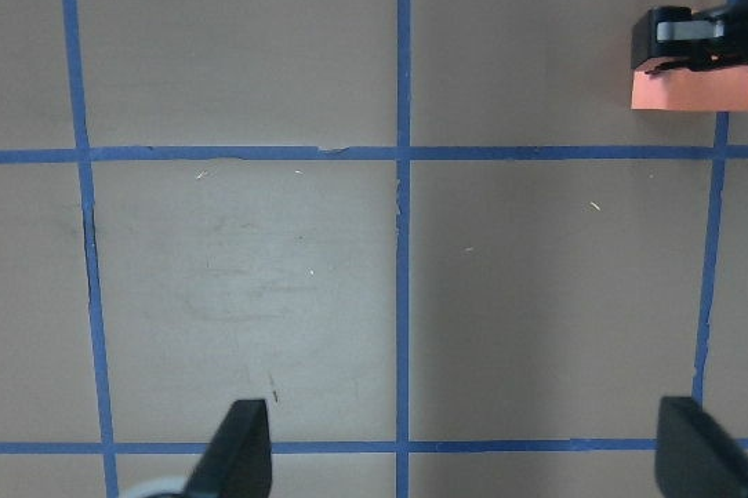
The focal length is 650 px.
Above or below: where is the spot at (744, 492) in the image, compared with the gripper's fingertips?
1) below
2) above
1
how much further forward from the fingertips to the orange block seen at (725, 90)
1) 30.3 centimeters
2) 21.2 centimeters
1
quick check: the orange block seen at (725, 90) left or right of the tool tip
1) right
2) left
1
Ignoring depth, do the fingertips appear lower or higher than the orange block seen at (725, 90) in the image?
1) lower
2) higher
1
